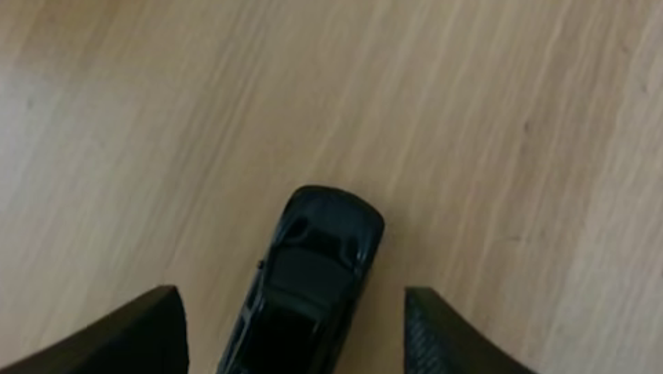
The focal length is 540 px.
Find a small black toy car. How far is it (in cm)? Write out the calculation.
Position in the image: (298, 331)
Edges: (245, 301), (344, 338)
Size in the image = sqrt((344 - 245)**2 + (338 - 301)**2) = 106 px
Physical size ~ 2.8 cm
Depth = focal length * physical size / size in the image = 540 * 2.8 / 106 = 14.3 cm
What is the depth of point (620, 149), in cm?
15.5
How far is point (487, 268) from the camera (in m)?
0.153
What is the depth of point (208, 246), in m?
0.161
